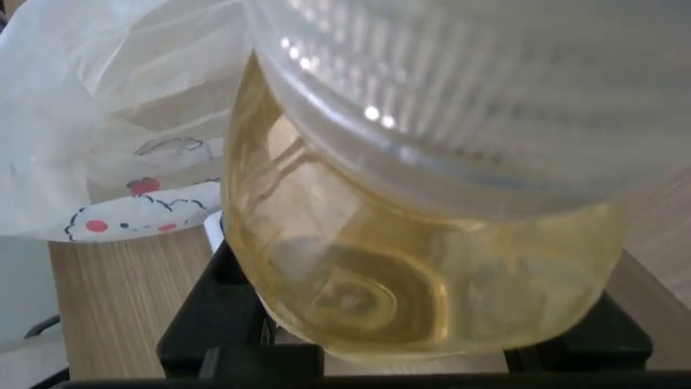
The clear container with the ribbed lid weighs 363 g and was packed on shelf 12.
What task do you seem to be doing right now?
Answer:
Picking up or moving a clear container with a ribbed lid using the gripper.
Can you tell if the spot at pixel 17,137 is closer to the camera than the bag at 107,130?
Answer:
yes
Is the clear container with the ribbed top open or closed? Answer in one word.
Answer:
Closed
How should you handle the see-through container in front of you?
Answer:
Grip it gently and keep it upright.
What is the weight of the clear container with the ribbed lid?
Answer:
363 g
